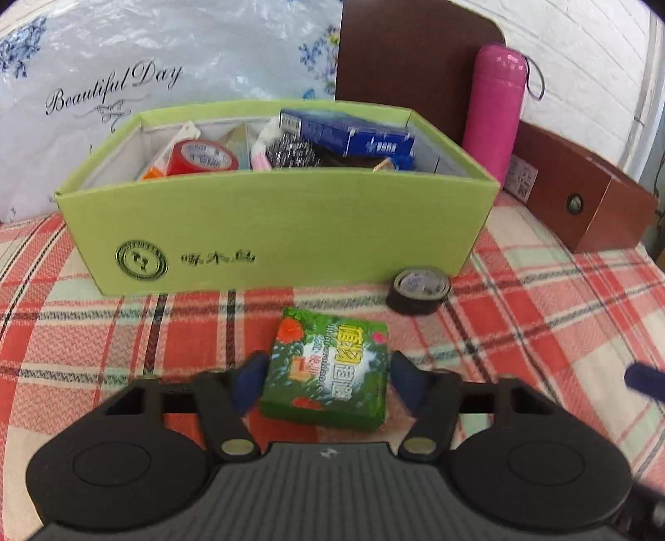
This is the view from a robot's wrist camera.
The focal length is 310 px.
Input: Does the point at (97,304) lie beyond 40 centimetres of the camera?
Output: No.
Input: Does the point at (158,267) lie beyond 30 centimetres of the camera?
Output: No.
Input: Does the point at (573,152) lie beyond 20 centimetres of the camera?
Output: Yes.
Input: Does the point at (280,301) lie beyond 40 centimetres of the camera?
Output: No.
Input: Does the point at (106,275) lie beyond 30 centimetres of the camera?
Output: No.
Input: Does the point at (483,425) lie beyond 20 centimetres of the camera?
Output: No.
